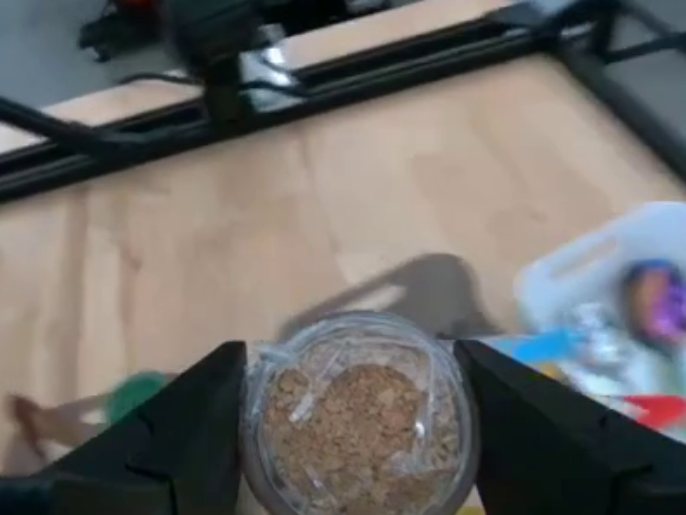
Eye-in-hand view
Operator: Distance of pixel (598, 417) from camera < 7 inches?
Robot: yes
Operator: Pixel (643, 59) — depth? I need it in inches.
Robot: ~81.3 inches
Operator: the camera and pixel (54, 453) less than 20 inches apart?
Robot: yes
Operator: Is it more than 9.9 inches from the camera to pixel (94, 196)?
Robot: yes
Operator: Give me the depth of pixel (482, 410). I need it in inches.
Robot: ~3.6 inches
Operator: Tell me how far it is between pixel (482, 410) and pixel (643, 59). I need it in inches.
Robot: ~92.0 inches
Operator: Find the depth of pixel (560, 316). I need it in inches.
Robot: ~16.1 inches
